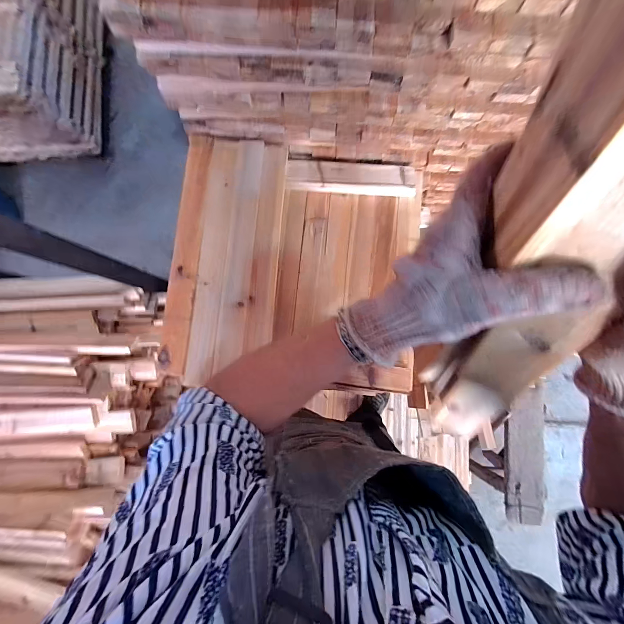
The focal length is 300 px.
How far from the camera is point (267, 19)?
0.391m

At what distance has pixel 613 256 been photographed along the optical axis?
0.148 m

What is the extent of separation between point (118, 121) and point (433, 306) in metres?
2.373

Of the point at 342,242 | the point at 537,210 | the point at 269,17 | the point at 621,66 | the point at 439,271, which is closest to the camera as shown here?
the point at 621,66

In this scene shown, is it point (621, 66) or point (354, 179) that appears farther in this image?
point (354, 179)

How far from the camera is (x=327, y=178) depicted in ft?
2.150

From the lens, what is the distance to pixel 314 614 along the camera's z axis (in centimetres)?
13.5

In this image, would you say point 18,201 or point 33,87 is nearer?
point 33,87

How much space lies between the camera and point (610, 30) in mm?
104

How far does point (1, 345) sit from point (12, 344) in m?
0.019

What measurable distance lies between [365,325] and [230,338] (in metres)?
0.399

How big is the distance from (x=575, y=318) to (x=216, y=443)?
262mm

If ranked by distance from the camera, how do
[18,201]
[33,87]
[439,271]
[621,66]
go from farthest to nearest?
[18,201], [33,87], [439,271], [621,66]

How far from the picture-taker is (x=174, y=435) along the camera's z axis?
23.8cm

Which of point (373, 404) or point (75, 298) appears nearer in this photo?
point (75, 298)

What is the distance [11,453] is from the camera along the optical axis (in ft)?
2.366

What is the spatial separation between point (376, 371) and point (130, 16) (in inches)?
25.86

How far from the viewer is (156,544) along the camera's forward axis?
165 millimetres

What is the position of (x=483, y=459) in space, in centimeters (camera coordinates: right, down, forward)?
(94.6, 81.1, 163.8)

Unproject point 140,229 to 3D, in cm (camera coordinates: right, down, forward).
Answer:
(-123.9, -59.5, 214.2)

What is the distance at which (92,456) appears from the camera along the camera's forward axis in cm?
73.8

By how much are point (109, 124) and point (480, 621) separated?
2.531m

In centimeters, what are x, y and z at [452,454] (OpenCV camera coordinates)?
(58.6, 59.6, 124.4)
